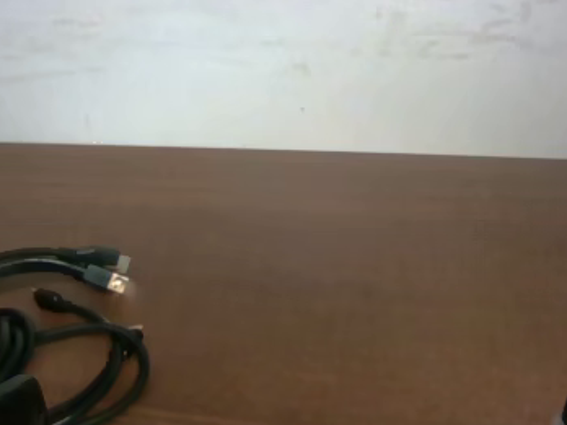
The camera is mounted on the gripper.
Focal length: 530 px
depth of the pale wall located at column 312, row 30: 22.3 inches.
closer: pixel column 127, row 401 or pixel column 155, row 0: Pixel column 127, row 401.
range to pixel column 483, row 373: 12.5 inches.
